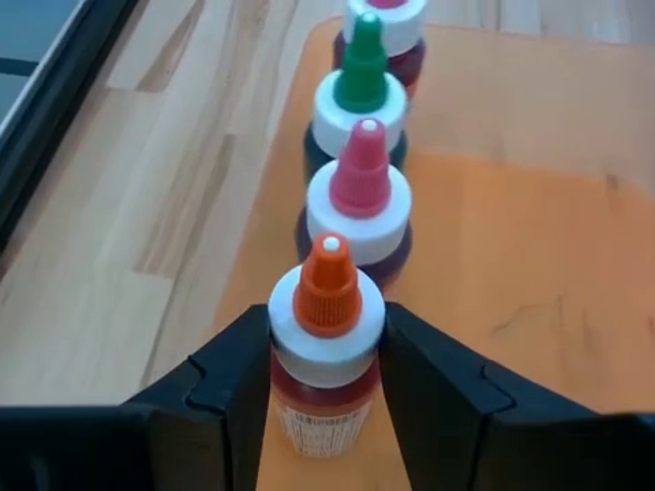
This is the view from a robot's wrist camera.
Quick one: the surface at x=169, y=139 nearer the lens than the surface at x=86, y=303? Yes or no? no
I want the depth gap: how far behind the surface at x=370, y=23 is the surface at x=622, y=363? 6.4 cm
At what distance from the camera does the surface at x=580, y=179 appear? 22.8 cm
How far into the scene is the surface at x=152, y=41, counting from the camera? 26.5 cm
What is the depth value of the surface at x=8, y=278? 19.6 cm
